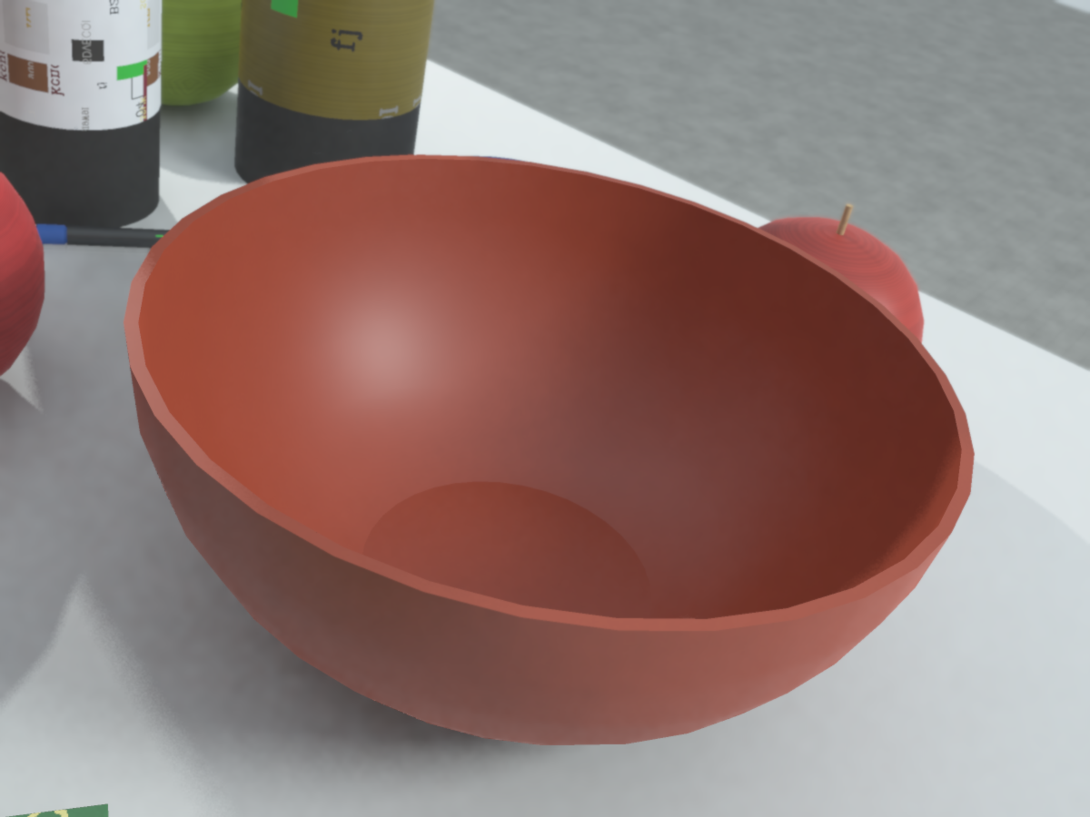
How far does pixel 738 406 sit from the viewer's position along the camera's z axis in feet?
1.212

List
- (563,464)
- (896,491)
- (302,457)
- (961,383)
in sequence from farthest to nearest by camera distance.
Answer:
1. (961,383)
2. (563,464)
3. (302,457)
4. (896,491)

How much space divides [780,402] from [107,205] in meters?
0.260

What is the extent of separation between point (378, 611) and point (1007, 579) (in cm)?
24.0

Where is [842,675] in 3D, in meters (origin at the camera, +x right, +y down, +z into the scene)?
(0.081, 0.073, 0.334)

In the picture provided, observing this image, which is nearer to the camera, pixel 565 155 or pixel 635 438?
pixel 635 438

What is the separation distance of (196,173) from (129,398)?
0.165 meters

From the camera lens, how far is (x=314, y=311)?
0.356 meters

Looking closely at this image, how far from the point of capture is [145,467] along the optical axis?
0.352 m

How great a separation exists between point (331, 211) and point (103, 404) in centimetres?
9.4

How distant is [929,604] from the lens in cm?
36.7

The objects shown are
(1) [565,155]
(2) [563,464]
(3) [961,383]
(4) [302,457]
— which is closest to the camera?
(4) [302,457]

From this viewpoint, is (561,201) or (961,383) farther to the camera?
(961,383)

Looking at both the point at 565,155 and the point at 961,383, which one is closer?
the point at 961,383

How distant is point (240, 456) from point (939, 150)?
2.669m

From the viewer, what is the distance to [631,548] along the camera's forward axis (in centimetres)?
35.6

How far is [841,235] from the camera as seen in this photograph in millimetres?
403

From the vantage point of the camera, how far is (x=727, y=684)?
0.762 ft

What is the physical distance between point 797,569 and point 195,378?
0.164 metres

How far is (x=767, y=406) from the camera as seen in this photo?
36.3cm

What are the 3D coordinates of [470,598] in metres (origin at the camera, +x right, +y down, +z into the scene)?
(-0.013, 0.033, 0.213)

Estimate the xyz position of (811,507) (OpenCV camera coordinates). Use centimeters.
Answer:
(7.4, 2.7, 33.9)

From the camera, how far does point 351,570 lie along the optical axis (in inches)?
8.49
